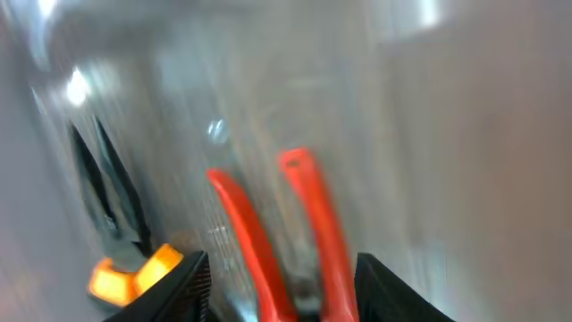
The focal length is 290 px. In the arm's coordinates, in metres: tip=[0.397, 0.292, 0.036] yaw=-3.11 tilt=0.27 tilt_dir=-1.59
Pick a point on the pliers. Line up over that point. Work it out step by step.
Pliers: at (298, 166)
Spot straight below the gripper: (282, 217)
Error right in the image ≈ 0.008 m
Error up in the image ≈ 0.026 m
Image right, in the arm's axes = (cos(yaw), sin(yaw)) = (cos(-3.11), sin(-3.11)) = (-1.000, -0.032)
Image up, in the arm's axes = (-sin(yaw), cos(yaw)) = (0.032, -1.000)
Move = error right · image right + error up · image up = 0.008 · (-1.000, -0.032) + 0.026 · (0.032, -1.000) = (-0.007, -0.026) m
New position = tip + move = (0.397, 0.292) + (-0.007, -0.026) = (0.390, 0.266) m
Distance to move = √((-0.007)² + (-0.026)²) = 0.027 m
Already lined up (within 0.02 m)? 0.027 ≥ 0.02, so no
